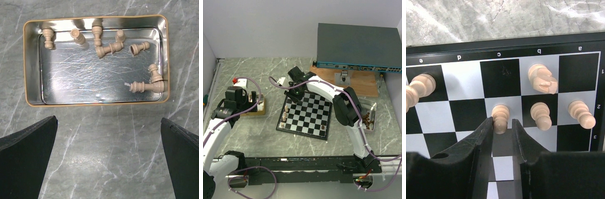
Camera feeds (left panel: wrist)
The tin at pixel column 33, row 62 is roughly 0.125 m across.
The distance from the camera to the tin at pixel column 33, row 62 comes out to 0.261 m.
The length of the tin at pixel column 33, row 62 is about 0.195 m.
